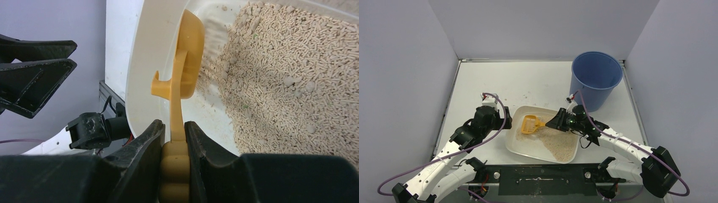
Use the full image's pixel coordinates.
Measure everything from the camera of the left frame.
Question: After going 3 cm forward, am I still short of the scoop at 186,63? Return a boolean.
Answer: true

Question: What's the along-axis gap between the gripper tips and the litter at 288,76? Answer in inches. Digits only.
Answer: 2

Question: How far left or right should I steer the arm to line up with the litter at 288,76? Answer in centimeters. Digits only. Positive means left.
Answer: -11

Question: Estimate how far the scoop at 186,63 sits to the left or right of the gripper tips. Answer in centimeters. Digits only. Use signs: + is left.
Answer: -1

